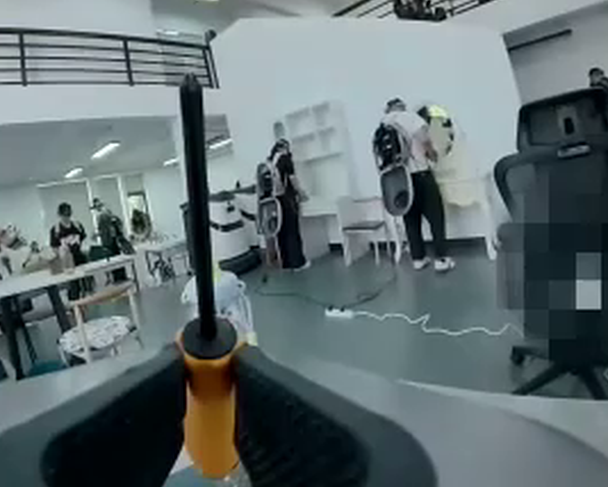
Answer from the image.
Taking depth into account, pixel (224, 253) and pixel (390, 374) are 2.8m apart.
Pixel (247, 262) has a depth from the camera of 4.4m.
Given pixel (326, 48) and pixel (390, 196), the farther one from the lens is pixel (326, 48).
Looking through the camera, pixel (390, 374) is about 1.9m away.
